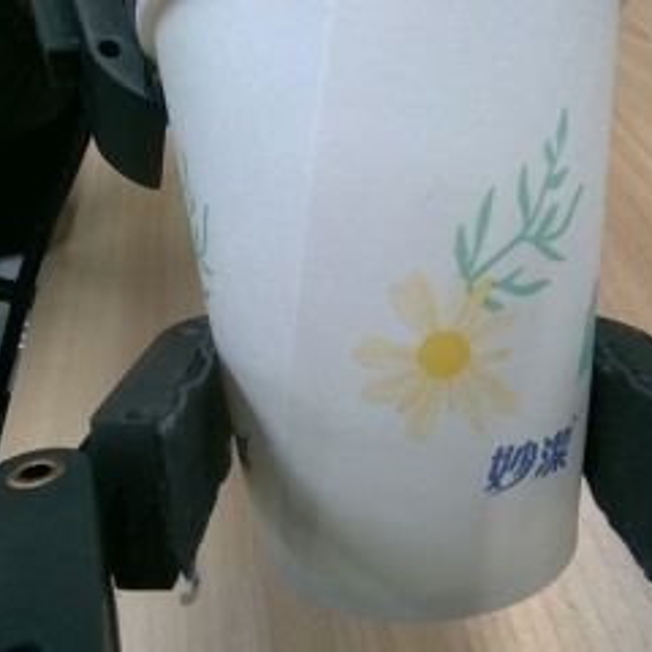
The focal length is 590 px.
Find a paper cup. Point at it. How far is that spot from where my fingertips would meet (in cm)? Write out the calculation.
Where the fingertips would meet: pixel (395, 371), depth ≈ 11.2 cm
Paper cup: pixel (392, 126), depth ≈ 6.2 cm
Ahead = object depth - fingertip depth = 6.2 - 11.2 = -5.0 cm
Right of the fingertips ≈ -0.4 cm
Down from the fingertips ≈ -2.9 cm
Distance = √(ahead² + right² + down²) = √((-5.0)² + (-0.4)² + (-2.9)²) = 5.8 cm
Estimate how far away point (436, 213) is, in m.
0.07
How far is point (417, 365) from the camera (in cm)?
7.0
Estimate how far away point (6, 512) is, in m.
0.06
